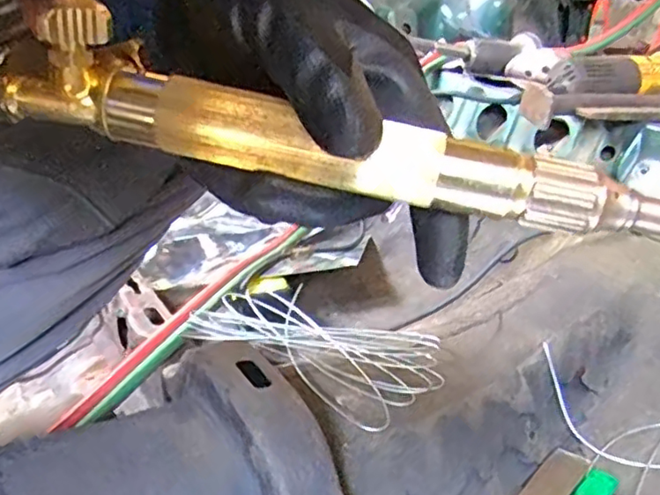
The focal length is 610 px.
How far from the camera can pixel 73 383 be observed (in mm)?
714

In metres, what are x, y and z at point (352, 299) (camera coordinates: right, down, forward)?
(0.030, 0.066, 0.780)

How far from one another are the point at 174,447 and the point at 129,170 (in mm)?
182

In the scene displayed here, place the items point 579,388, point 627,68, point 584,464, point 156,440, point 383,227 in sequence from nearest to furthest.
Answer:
point 156,440 → point 584,464 → point 579,388 → point 627,68 → point 383,227

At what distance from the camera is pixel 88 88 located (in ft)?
0.71

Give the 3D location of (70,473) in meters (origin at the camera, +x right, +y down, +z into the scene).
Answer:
(-0.154, 0.135, 0.375)

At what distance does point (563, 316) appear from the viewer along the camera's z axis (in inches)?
22.71

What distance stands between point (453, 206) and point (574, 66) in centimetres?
56.1

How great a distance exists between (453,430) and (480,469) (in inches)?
1.53

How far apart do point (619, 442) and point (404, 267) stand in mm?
381

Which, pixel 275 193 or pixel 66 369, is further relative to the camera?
pixel 66 369

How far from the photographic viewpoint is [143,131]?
225 millimetres

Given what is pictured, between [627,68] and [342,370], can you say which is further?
[627,68]

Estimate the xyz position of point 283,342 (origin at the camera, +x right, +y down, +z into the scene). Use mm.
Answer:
(-38, 80, 514)

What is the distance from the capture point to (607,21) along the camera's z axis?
1.51 meters

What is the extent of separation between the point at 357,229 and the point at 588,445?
1.487 feet

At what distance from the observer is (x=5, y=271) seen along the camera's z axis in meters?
0.35

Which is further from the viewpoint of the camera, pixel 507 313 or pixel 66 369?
pixel 66 369

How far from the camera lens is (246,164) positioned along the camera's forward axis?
0.722 feet

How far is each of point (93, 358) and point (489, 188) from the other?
633 mm

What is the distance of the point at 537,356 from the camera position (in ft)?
1.76

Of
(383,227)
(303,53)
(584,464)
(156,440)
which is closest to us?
(303,53)

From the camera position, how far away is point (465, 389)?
19.72 inches
